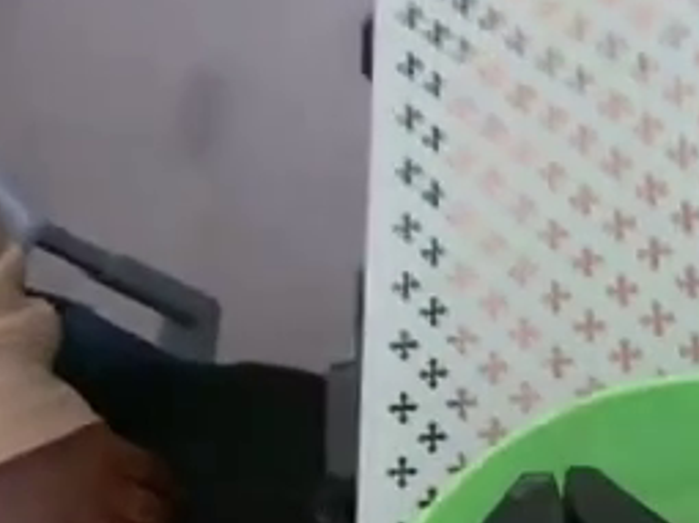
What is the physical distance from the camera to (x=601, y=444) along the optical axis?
0.134 metres

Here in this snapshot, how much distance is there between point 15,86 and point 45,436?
1439 mm

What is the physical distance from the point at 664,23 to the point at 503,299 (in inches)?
3.13

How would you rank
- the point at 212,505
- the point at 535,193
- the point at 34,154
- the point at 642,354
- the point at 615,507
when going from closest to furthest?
the point at 615,507 → the point at 642,354 → the point at 535,193 → the point at 212,505 → the point at 34,154

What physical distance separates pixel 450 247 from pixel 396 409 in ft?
0.141

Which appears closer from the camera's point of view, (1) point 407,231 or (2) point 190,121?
(1) point 407,231

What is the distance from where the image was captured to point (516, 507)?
0.288 ft

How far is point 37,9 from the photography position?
1.831m

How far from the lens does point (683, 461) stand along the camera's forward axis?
0.134 metres

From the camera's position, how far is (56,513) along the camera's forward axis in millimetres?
504

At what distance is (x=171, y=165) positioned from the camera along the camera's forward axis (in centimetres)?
152.4

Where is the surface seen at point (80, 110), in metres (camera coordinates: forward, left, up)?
(1.675, 0.465, 0.261)

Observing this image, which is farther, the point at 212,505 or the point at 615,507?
the point at 212,505

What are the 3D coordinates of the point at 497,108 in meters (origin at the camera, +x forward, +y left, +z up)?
(0.231, -0.039, 0.039)

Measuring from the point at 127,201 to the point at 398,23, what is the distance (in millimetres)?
1347

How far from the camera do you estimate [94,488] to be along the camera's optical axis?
510 millimetres

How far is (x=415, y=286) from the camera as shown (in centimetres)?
22.5

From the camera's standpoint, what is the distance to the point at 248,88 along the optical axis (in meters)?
1.490

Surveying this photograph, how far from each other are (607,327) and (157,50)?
1.521 m

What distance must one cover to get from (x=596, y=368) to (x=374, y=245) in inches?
2.65

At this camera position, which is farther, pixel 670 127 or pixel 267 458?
pixel 267 458

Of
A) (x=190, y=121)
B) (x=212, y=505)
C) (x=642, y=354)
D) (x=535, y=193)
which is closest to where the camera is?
(x=642, y=354)

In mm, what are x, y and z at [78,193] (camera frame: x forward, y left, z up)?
(1616, 457, 112)
